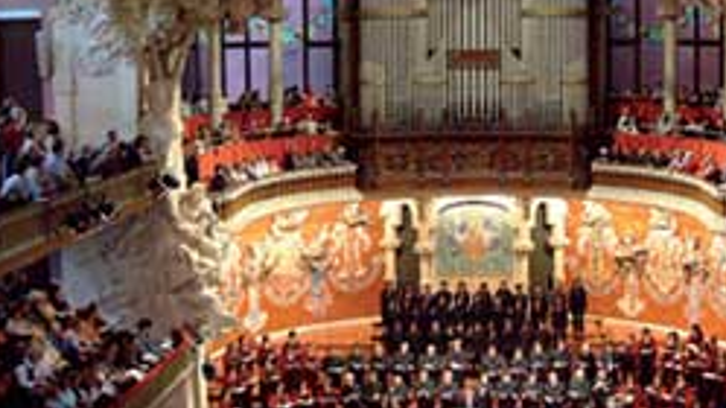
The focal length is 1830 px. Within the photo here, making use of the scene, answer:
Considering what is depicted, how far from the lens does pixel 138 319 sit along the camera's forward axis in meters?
31.7

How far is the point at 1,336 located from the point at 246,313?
13.4 meters

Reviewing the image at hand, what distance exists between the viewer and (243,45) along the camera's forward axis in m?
38.9

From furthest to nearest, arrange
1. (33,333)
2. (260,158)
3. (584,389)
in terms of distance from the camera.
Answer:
(260,158)
(584,389)
(33,333)

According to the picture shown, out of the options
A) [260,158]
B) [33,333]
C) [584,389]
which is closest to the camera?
[33,333]

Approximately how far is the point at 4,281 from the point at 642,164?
547 inches

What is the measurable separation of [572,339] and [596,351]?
12.5ft

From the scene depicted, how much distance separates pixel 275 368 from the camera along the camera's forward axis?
32.4 meters

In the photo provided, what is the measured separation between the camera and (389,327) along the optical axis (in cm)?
3652

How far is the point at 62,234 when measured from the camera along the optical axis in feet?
81.7

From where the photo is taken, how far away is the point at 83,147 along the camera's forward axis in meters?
29.5

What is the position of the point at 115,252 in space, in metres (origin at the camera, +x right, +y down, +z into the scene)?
(-4.21, 0.82, 31.56)

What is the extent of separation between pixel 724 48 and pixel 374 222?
8.34m

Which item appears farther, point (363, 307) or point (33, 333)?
point (363, 307)

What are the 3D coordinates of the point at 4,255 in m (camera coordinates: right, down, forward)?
(-4.28, 0.61, 22.26)

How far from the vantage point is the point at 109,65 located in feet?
104

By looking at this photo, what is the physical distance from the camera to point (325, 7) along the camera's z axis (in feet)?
131

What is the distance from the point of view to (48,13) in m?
32.2

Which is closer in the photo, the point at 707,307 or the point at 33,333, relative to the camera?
the point at 33,333

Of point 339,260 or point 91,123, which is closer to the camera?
point 91,123

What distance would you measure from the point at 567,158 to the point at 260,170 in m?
6.57

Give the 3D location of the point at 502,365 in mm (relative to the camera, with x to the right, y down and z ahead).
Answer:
(2438, 2819, 31840)

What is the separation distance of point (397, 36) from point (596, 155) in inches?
193
